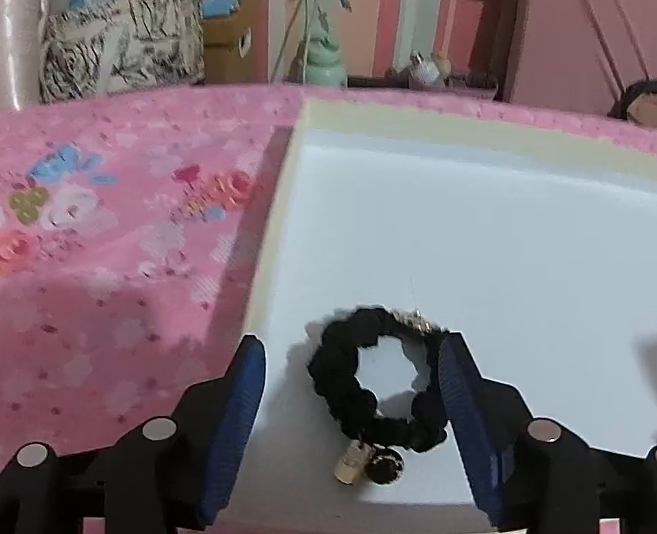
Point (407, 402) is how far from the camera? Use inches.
6.6 inches

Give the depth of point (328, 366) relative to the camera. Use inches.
6.2 inches

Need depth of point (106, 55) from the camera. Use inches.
18.2 inches

